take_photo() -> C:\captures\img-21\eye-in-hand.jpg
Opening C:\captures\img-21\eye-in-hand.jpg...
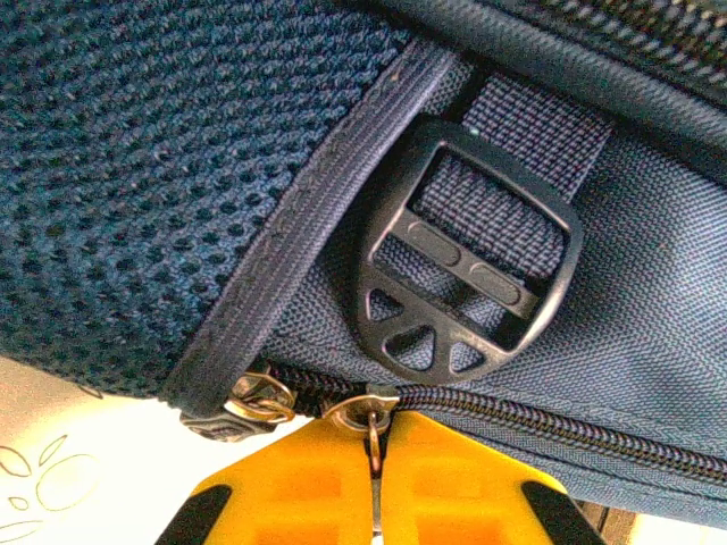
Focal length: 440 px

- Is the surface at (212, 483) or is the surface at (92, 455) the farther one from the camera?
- The surface at (92, 455).
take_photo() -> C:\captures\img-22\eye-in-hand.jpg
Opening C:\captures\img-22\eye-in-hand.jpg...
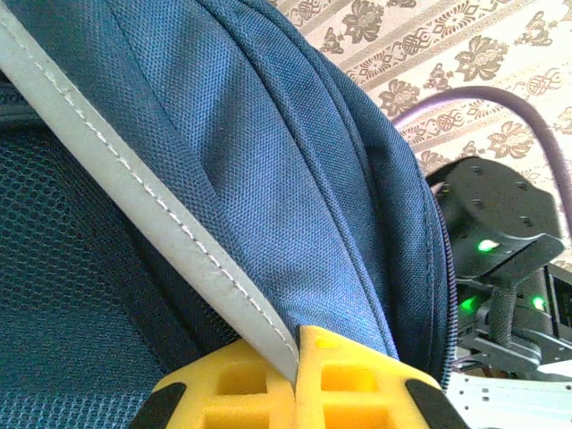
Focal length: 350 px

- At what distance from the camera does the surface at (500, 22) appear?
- 492 millimeters.
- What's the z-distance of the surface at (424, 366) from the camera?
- 125 millimeters.
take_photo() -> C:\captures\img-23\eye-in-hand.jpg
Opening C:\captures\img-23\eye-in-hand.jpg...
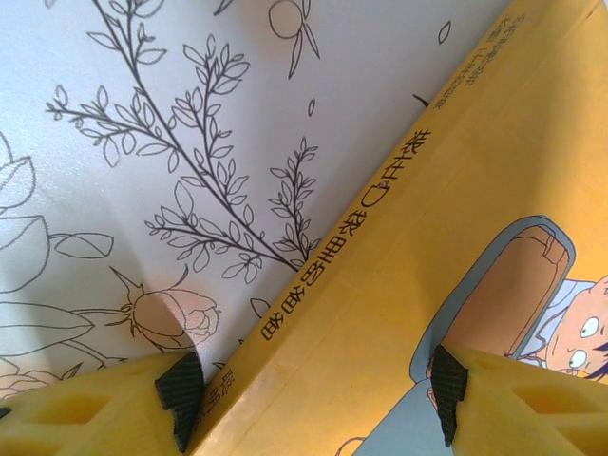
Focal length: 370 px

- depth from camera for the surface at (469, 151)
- 78 millimeters.
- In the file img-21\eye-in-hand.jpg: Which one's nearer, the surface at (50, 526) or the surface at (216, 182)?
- The surface at (216, 182).
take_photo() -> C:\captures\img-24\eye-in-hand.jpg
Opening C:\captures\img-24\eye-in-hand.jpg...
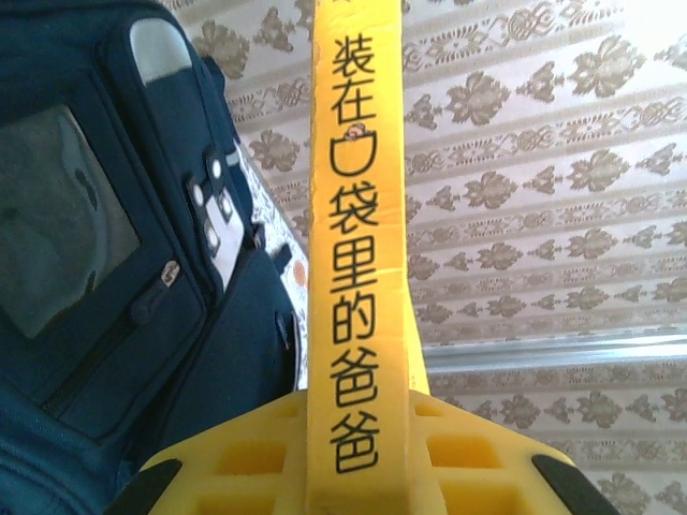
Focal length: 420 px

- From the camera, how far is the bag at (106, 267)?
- 211 millimeters.
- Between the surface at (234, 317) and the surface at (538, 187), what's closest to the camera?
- The surface at (234, 317).
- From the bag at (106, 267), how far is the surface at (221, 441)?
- 176 millimeters.
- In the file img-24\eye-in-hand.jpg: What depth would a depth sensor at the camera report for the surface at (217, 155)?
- 344 millimeters.
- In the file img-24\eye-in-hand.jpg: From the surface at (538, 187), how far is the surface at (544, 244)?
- 118 millimeters.
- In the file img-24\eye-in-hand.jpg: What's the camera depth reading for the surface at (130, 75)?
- 227 millimeters.
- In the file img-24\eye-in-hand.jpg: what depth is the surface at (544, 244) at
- 652 millimeters.
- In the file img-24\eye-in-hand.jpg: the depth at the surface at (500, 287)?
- 742 millimeters.
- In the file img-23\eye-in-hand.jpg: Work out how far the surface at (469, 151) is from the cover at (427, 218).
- 17 millimeters.
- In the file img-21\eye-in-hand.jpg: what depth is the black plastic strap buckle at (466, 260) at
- 87 millimeters.
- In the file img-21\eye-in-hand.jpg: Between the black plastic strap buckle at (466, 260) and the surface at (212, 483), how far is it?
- 58 millimeters.
